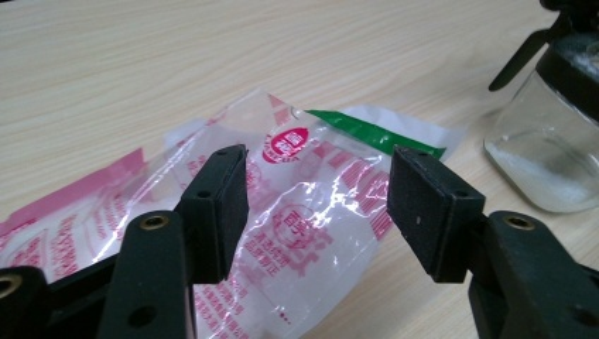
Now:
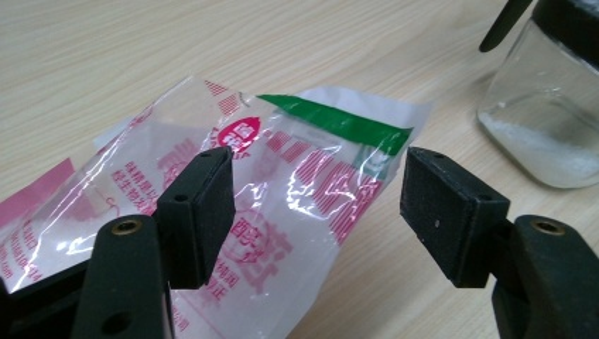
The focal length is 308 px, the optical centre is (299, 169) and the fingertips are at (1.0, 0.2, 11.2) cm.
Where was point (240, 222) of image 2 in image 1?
[292, 214]
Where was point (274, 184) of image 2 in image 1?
[322, 185]
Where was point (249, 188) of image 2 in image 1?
[301, 186]
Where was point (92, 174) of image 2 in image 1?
[172, 162]
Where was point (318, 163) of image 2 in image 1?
[361, 170]
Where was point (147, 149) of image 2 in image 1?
[217, 146]
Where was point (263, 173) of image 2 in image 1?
[312, 175]
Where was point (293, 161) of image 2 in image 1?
[338, 167]
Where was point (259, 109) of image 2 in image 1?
[307, 121]
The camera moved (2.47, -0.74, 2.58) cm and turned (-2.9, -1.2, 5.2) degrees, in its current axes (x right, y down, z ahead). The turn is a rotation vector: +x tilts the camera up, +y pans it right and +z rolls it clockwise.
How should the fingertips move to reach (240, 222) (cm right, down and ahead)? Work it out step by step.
Same point in image 1: (292, 214)
Lens distortion: small
With the camera's turn undone = (292, 214) rotated by (2.9, 1.2, -5.2) degrees = (302, 198)
Disparity in x = 302 - 240 = 62 px
Pixels from centre = 302 - 299 = 3 px
Depth = (focal length × move right - pixels from centre × move ahead) / disparity = (308 × 2.47 - 3 × 2.58) / 62 = (760.76 - 7.74) / 62 = 753.02 / 62 = 12.1 cm
Right of the camera = (x - centre x) × depth / focal length = (240 - 299) × 12.1 / 308 = -2.3 cm
Down from the camera = (y - centre y) × depth / focal length = (222 - 169) × 12.1 / 308 = 2.1 cm
From the fingertips = (right, down, depth) - fingertips = (-2.3, 2.1, 12.1) - (1.0, 0.2, 11.2) = (-3.3, 1.9, 0.9) cm
Would the fingertips close on that exact spot? no
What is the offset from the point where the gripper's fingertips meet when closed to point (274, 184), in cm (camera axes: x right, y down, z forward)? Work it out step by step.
Same point in image 1: (322, 185)
Lens distortion: small
With the camera's turn undone = (322, 185) rotated by (2.9, 1.2, -5.2) degrees = (329, 167)
Disparity in x = 329 - 274 = 55 px
Pixels from centre = 329 - 299 = 30 px
Depth = (focal length × move right - pixels from centre × move ahead) / disparity = (308 × 2.47 - 30 × 2.58) / 55 = (760.76 - 77.4) / 55 = 683.36 / 55 = 12.4 cm
Right of the camera = (x - centre x) × depth / focal length = (274 - 299) × 12.4 / 308 = -1.0 cm
Down from the camera = (y - centre y) × depth / focal length = (184 - 169) × 12.4 / 308 = 0.6 cm
From the fingertips = (right, down, depth) - fingertips = (-1.0, 0.6, 12.4) - (1.0, 0.2, 11.2) = (-2.0, 0.4, 1.2) cm
Would the fingertips close on that exact spot? maybe
